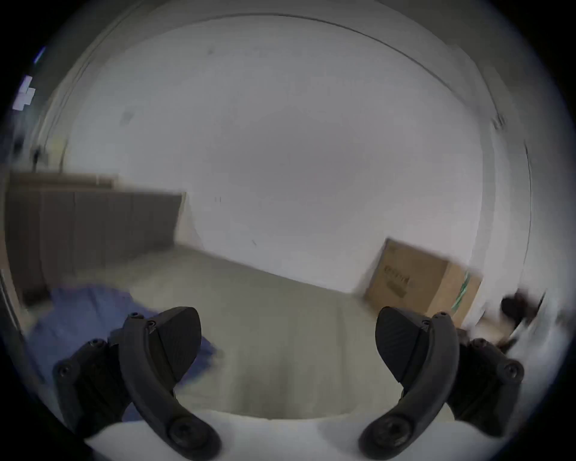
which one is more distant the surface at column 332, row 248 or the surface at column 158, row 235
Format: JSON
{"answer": "surface at column 332, row 248"}

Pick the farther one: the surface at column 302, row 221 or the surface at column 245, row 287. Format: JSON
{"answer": "surface at column 302, row 221"}

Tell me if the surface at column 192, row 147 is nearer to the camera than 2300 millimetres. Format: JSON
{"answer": true}

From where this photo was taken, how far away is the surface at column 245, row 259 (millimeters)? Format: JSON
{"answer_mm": 1137}

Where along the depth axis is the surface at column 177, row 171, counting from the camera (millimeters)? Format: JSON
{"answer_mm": 1039}

